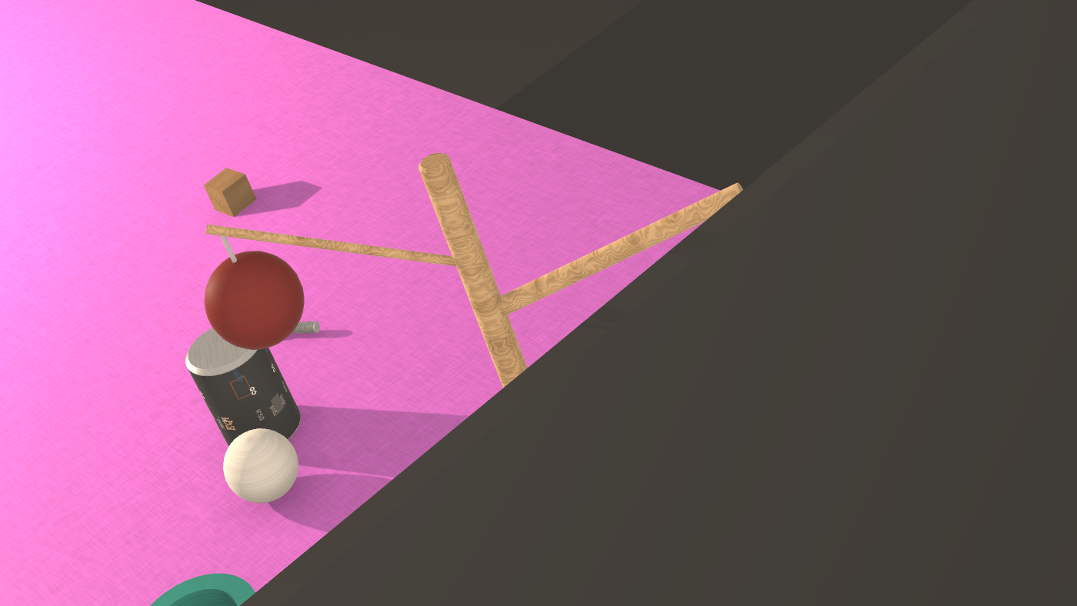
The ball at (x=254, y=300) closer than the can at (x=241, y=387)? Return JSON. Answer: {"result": true}
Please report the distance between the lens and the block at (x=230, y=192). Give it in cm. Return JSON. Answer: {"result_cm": 197}
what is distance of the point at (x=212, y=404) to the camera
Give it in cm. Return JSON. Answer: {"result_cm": 161}
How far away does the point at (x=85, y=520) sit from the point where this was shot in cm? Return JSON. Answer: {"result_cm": 164}
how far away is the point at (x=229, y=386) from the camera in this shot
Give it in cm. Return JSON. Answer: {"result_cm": 158}
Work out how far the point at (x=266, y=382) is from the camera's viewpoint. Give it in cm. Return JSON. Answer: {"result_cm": 160}
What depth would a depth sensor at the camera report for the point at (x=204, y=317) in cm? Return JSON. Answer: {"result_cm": 184}
